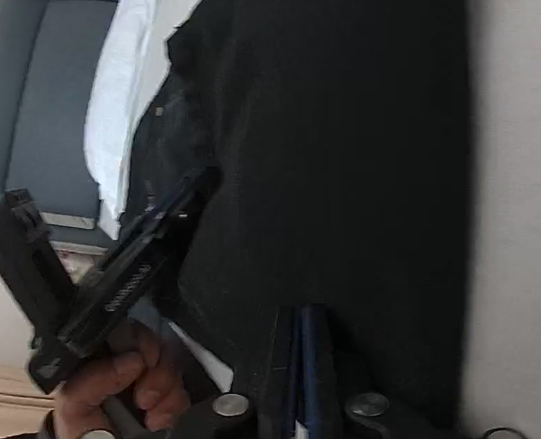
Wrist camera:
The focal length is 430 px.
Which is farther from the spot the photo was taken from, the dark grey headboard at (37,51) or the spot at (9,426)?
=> The dark grey headboard at (37,51) is further away.
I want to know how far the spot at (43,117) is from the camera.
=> The camera is 1.67 m from the spot at (43,117).
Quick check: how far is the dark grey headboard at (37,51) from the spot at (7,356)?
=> About 1.39 m, straight-line.
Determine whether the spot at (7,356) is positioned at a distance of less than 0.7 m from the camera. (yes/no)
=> no
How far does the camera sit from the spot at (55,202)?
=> That's 1.70 m.
